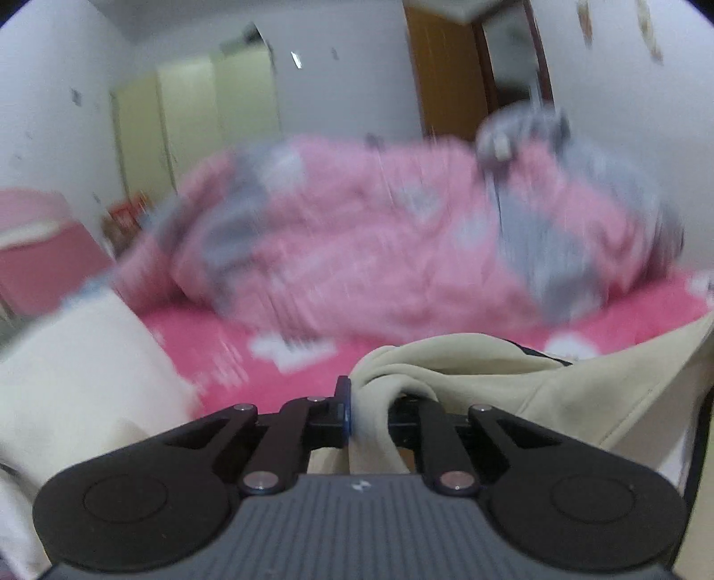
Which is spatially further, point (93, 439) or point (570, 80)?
point (570, 80)

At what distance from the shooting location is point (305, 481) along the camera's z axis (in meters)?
0.060

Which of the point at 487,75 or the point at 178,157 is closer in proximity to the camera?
the point at 178,157

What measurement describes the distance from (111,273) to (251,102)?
1404 millimetres

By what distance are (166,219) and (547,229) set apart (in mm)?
836

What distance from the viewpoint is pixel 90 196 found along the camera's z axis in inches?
48.30

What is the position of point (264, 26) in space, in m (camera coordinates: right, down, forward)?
(-0.675, -2.006, 1.689)

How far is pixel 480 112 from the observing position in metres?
2.103

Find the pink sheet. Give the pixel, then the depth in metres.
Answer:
(222, 348), 0.579 metres

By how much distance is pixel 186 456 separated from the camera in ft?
0.203

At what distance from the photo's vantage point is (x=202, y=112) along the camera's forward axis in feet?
5.123

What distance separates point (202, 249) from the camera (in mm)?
701

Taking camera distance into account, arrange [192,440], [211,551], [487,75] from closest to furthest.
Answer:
[211,551] < [192,440] < [487,75]

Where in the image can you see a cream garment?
(557,393)

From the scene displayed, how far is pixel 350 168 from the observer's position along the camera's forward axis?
0.718 m

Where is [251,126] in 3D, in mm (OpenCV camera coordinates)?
(-631, -1055, 1694)

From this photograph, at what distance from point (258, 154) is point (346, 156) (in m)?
0.206

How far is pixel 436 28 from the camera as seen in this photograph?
171.6cm

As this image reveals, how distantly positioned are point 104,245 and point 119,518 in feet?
5.804

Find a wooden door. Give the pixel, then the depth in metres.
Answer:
(451, 75), 1.899 metres
